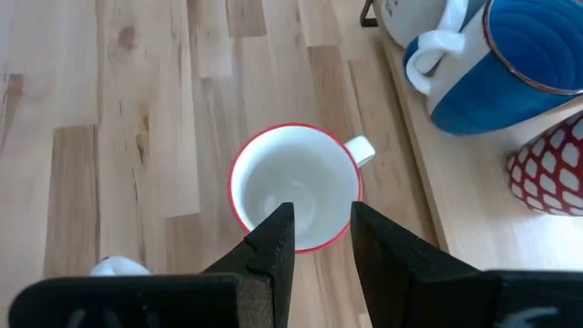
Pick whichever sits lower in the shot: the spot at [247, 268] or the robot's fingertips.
the spot at [247, 268]
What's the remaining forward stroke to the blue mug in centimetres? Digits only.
9
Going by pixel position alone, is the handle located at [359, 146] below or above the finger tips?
above
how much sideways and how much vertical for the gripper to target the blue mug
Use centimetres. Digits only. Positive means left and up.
[-12, 4]
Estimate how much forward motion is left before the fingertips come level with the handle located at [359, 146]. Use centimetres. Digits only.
11
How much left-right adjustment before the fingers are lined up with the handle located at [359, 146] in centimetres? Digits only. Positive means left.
-3
